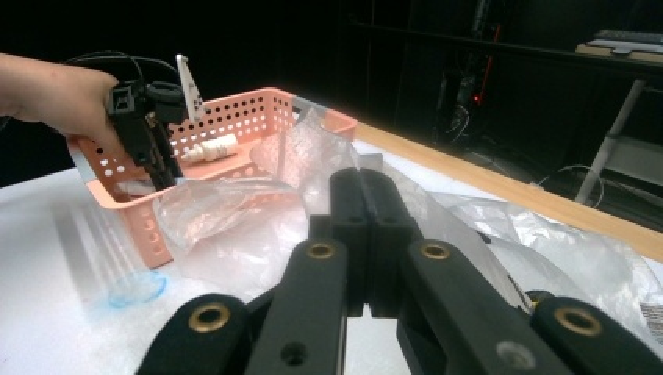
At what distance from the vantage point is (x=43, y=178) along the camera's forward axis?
46.4 cm

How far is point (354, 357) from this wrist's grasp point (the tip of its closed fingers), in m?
0.172

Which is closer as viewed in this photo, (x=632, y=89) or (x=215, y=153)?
(x=215, y=153)

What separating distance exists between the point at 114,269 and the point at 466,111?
1936mm

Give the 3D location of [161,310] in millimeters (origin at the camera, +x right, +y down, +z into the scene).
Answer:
(-144, 105, 288)

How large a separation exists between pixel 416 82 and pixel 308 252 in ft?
4.980

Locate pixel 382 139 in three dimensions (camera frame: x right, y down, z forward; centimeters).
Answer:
(9.4, -8.6, 61.9)

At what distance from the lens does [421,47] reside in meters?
1.392

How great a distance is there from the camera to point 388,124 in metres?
1.509

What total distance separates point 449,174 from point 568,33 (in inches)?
63.08

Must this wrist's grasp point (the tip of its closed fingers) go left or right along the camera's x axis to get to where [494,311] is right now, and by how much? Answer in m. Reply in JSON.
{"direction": "right", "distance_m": 0.018}

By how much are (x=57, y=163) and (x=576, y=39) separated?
7.065ft

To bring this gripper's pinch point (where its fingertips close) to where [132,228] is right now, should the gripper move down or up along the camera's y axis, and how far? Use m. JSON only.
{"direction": "down", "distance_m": 0.030}

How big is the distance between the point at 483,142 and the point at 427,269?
2.134 metres

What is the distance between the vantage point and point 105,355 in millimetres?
253

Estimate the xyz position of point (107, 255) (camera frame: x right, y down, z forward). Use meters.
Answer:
(-0.228, 0.070, 0.345)

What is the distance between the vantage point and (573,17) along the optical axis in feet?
5.124

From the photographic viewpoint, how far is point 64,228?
37.8 centimetres

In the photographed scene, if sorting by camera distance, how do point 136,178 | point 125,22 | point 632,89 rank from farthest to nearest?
point 632,89, point 125,22, point 136,178

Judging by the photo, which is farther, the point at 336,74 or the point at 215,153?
the point at 336,74

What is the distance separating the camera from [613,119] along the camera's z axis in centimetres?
137.5

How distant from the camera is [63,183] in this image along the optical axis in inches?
17.95

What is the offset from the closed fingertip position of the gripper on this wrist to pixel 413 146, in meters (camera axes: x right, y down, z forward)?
(0.137, -0.079, 0.489)

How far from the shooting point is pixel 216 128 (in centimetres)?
52.6

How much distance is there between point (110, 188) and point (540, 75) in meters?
1.849

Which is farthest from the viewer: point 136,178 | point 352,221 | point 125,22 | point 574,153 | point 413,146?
point 574,153

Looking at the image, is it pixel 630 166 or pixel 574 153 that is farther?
pixel 574 153
